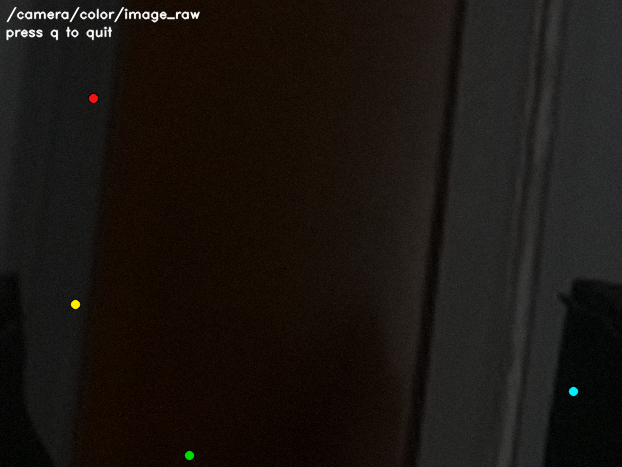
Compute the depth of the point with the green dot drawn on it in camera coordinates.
about 12.6 cm

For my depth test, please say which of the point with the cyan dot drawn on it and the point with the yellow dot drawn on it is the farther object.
the point with the yellow dot drawn on it

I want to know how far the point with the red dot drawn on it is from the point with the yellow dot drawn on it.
about 4.1 cm

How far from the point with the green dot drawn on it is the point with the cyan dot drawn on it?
about 5.0 cm

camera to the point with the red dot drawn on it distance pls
about 19.9 cm

